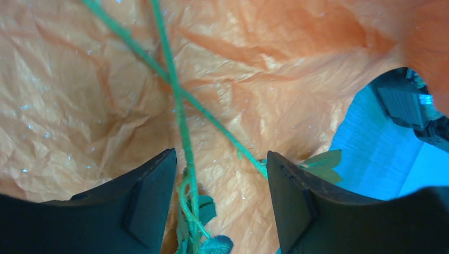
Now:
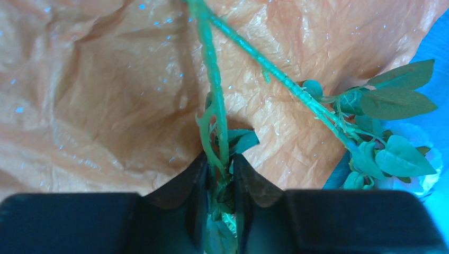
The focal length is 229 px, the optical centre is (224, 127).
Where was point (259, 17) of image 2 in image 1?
[236, 119]
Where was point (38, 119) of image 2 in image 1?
[93, 175]
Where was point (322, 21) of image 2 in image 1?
[272, 122]
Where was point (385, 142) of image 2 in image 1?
hidden
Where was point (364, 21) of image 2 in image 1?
[297, 123]
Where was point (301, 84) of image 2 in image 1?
[260, 161]
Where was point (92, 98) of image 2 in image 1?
[130, 162]
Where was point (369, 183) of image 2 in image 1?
hidden
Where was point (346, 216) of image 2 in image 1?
on the gripper
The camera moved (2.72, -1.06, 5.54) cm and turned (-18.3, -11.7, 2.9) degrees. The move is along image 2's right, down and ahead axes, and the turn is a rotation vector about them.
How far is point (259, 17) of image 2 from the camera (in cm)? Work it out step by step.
Match in image 1: (236, 119)
Lens distortion: small
With the camera's turn undone = (236, 119) rotated by (18.3, 11.7, -2.9) degrees = (284, 38)
Parallax in x = 284 - 259 = 25 px
Pixels from centre = 284 - 224 = 60 px
Depth = (focal length · move right - pixels from centre · move ahead) / parallax = (229 · 2.72 - 60 · 5.54) / 25 = (622.88 - 332.4) / 25 = 290.48 / 25 = 11.6 cm
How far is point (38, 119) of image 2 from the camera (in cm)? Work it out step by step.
Match in image 1: (93, 175)
Lens distortion: small
With the camera's turn undone = (93, 175) rotated by (18.3, 11.7, -2.9) degrees = (152, 105)
Parallax in x = 152 - 38 = 114 px
Pixels from centre = 152 - 224 = -72 px
Depth = (focal length · move right - pixels from centre · move ahead) / parallax = (229 · 2.72 - (-72) · 5.54) / 114 = (622.88 - (-398.88)) / 114 = 1021.76 / 114 = 9.0 cm
